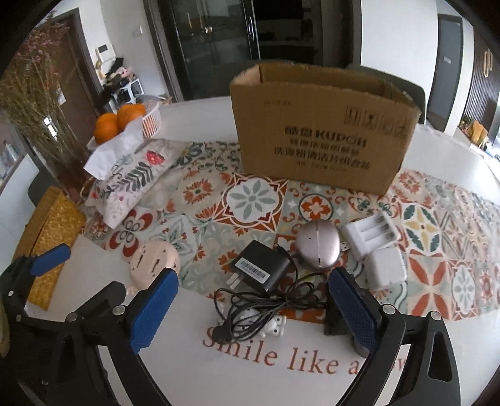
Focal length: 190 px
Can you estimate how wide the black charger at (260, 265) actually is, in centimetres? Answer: 5.1 cm.
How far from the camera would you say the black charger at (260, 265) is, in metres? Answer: 0.187 m.
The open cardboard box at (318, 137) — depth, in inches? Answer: 8.8 in.
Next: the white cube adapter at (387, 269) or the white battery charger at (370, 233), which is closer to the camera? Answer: The white cube adapter.
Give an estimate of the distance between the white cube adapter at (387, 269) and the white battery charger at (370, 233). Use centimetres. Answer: 6.1 cm.
